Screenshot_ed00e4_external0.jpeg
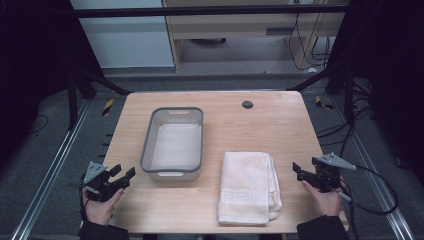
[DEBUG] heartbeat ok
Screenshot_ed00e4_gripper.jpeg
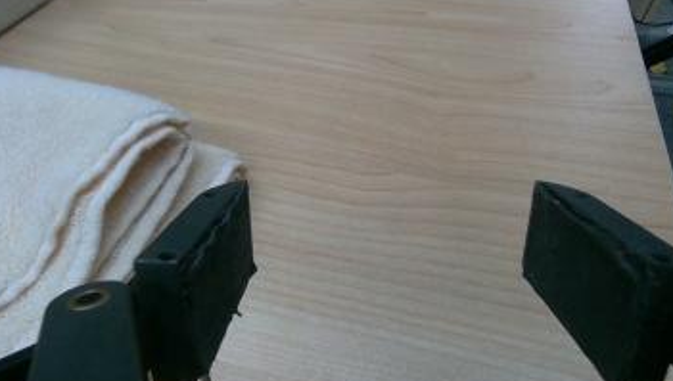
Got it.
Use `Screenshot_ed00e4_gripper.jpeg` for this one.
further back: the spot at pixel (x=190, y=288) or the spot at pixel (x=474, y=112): spot at pixel (x=474, y=112)
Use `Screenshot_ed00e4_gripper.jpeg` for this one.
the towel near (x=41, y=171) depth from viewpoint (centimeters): 15.6
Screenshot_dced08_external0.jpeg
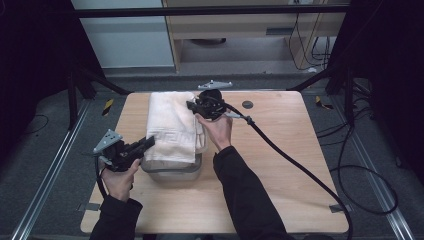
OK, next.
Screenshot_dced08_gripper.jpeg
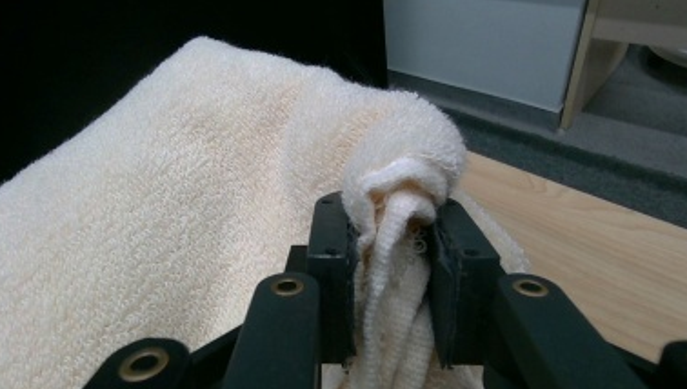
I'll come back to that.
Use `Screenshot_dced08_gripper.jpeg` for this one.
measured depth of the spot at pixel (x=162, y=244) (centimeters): 11.1
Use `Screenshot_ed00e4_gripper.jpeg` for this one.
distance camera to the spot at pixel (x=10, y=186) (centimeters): 15.7
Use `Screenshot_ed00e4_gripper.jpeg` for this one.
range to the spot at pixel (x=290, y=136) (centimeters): 22.4
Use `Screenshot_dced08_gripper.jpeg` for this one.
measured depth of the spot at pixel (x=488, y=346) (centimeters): 7.5
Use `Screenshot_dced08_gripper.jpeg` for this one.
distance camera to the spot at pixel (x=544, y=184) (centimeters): 38.7
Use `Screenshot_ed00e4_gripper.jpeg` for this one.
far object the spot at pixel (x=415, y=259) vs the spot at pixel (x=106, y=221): spot at pixel (x=415, y=259)
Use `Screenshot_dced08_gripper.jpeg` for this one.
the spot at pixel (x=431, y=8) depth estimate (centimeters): 135.0
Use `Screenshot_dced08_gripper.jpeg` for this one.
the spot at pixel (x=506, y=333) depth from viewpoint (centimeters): 6.4
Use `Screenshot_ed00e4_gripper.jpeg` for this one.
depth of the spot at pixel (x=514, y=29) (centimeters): 26.8
